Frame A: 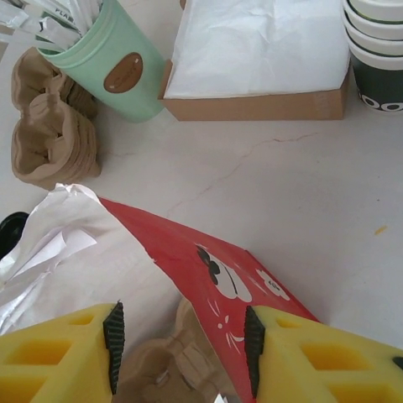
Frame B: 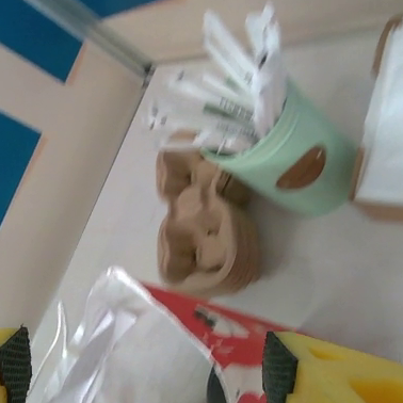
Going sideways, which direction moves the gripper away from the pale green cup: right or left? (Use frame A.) right
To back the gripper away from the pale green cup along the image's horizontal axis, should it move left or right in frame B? left
